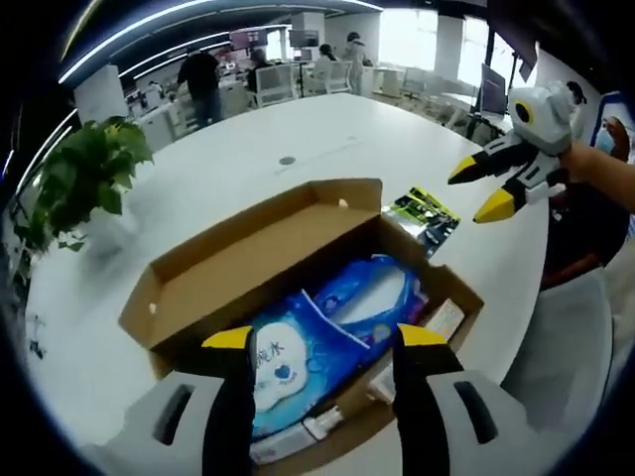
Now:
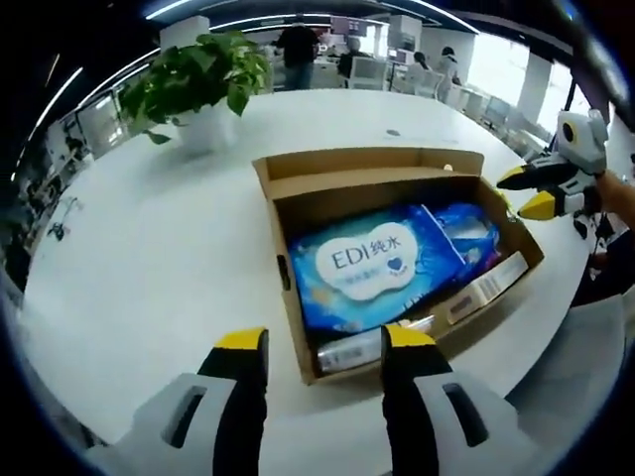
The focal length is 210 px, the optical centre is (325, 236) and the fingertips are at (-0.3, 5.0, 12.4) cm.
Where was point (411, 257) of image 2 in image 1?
[299, 360]
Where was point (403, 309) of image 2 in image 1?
[303, 413]
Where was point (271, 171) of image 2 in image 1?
[161, 273]
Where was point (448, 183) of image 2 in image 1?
[338, 243]
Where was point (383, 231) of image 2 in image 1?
[264, 337]
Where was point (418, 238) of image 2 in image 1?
[304, 333]
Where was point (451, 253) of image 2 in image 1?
[348, 342]
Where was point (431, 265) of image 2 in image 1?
[325, 361]
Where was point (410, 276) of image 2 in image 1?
[302, 380]
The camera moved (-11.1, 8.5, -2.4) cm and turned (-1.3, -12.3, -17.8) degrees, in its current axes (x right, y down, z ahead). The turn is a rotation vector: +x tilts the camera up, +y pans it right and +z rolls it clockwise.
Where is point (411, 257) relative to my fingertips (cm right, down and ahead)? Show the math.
Same point in image 1: (299, 360)
Lens distortion: too large to triangulate
Estimated depth ~ 20.6 cm
Right of the camera ~ 9.0 cm
Down from the camera ~ 2.2 cm
Offset = (right, down, depth) - fingertips = (9.0, 2.2, 20.6) - (-0.3, 5.0, 12.4) = (9.3, -2.8, 8.2) cm
Between the fingers? no
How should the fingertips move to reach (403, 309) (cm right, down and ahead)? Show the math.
Same point in image 1: (303, 413)
Lens distortion: too large to triangulate
Estimated depth ~ 18.0 cm
Right of the camera ~ 7.4 cm
Down from the camera ~ 6.9 cm
Offset = (right, down, depth) - fingertips = (7.4, 6.9, 18.0) - (-0.3, 5.0, 12.4) = (7.7, 1.9, 5.6) cm
Between the fingers? no
